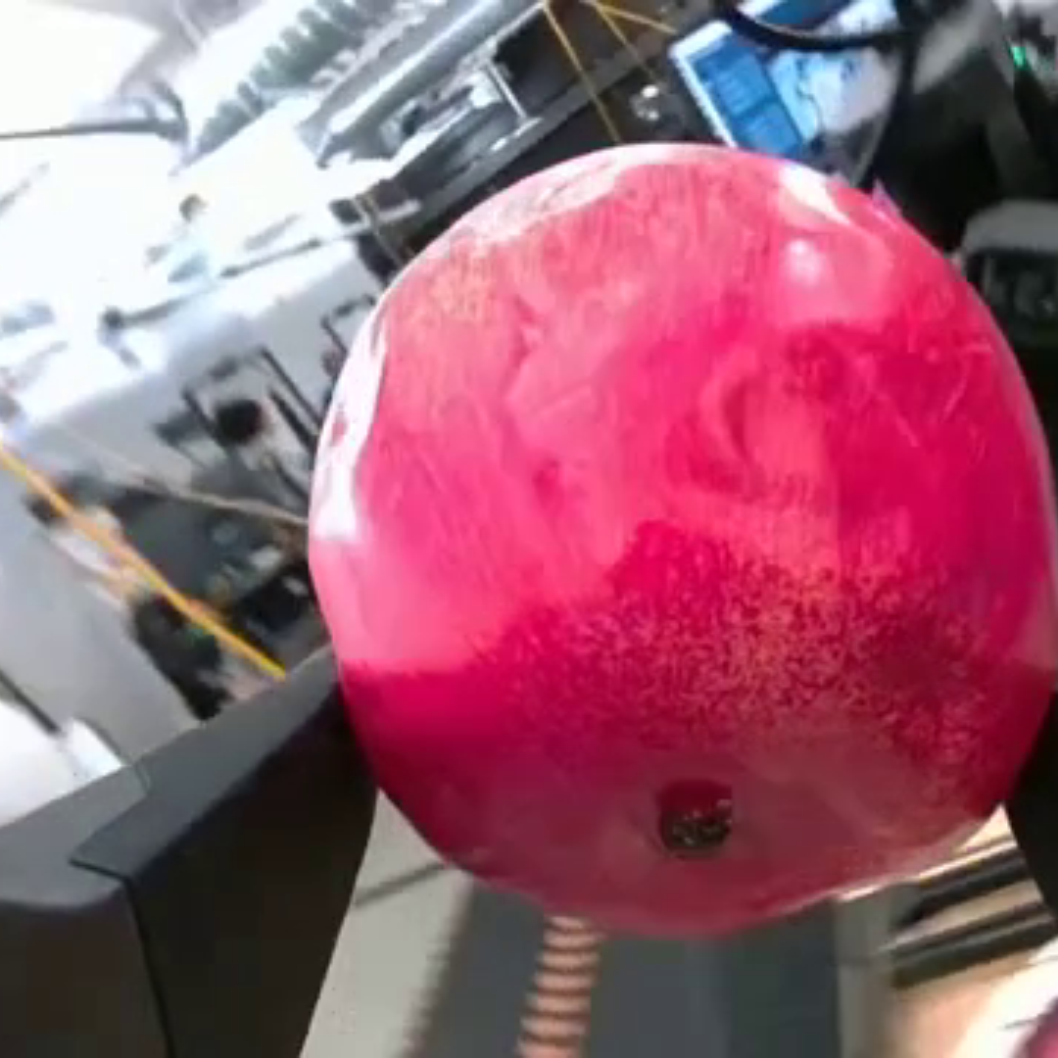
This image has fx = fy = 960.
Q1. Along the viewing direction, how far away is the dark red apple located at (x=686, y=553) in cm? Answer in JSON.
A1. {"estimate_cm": 7.6}

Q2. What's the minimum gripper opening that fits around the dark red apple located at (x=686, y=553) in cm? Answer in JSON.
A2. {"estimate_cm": 6.5}

